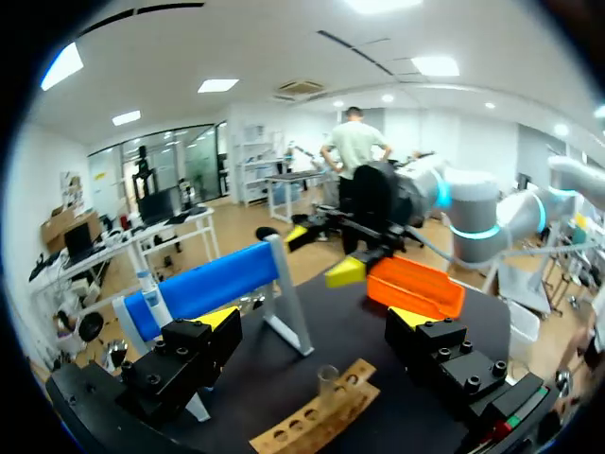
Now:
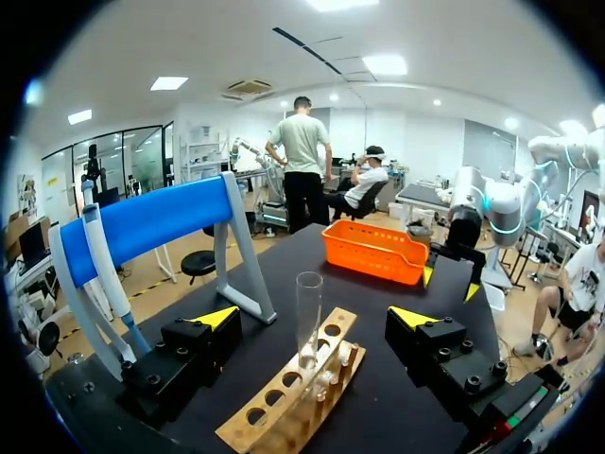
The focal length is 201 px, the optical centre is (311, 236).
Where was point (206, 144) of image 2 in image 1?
[260, 143]
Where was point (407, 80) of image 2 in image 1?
[460, 82]
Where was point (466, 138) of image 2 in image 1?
[520, 143]
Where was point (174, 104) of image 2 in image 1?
[226, 104]
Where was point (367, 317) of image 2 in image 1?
[390, 360]
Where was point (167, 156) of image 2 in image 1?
[221, 152]
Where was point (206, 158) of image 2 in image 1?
[261, 157]
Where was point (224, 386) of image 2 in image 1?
[259, 403]
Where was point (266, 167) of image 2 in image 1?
[321, 171]
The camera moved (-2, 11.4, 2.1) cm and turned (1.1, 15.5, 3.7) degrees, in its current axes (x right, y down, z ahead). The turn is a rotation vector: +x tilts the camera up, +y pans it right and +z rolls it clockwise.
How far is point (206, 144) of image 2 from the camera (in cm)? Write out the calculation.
Same point in image 1: (260, 143)
Lens distortion: too large to triangulate
Estimated depth ≈ 376.0 cm
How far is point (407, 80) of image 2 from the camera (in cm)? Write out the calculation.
Same point in image 1: (460, 82)
Lens distortion: too large to triangulate
Estimated depth ≈ 245.0 cm
